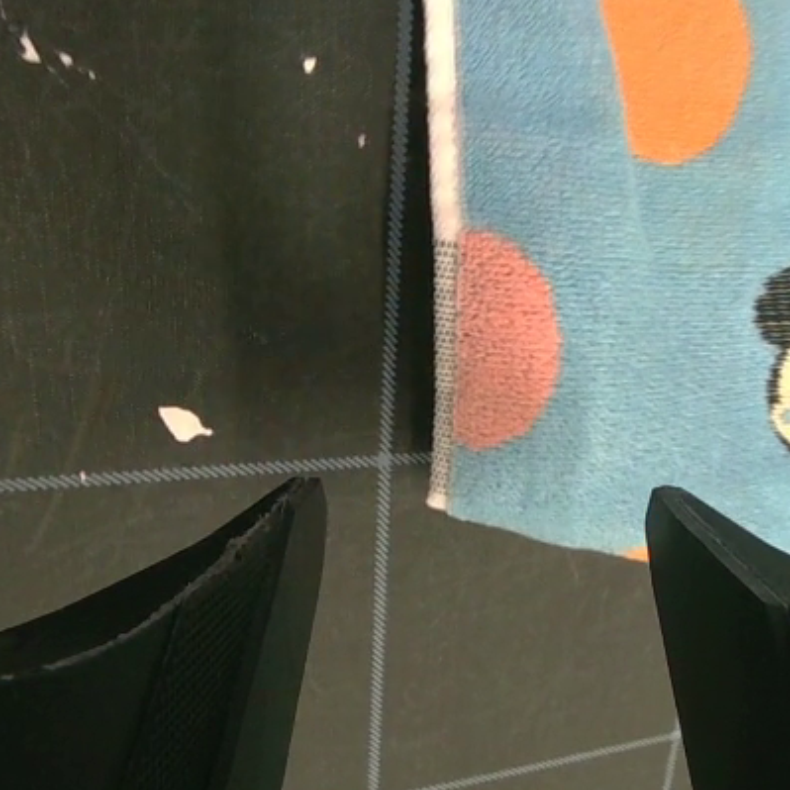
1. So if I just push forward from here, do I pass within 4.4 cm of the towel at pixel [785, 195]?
no
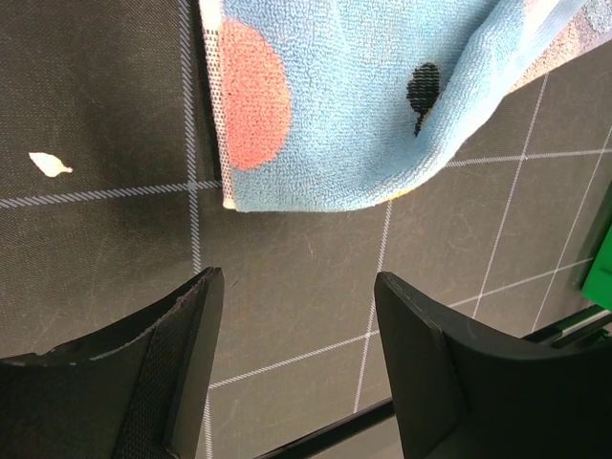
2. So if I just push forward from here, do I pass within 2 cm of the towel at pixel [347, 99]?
no
